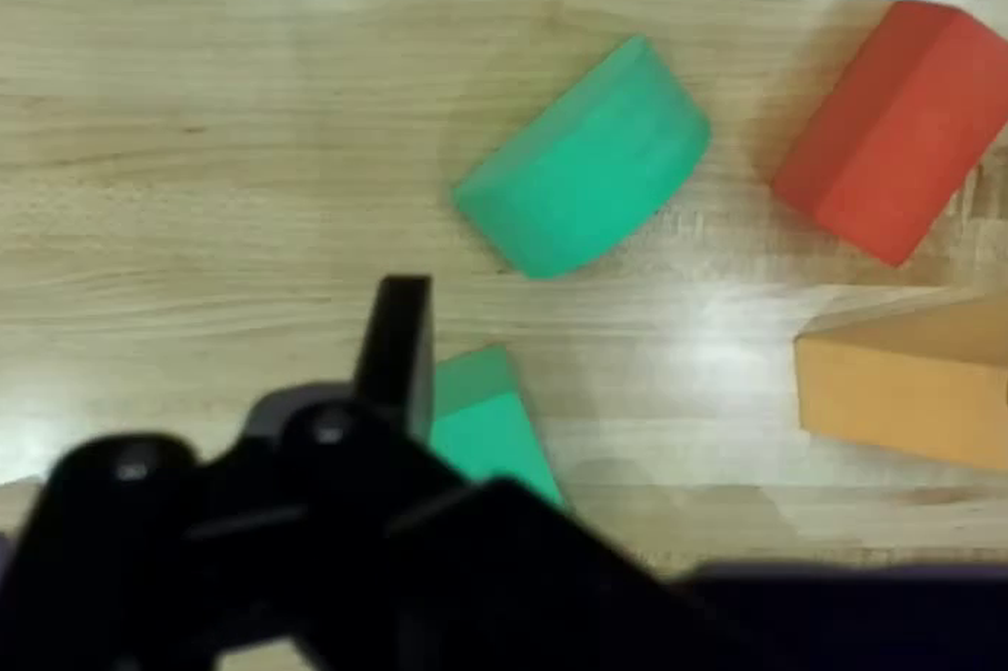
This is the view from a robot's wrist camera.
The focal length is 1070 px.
The real width of the red block is roughly 5.1 centimetres.
From the look of it, the red block is 32.3 centimetres from the camera.
The real-world length of the red block comes to approximately 7.7 centimetres.
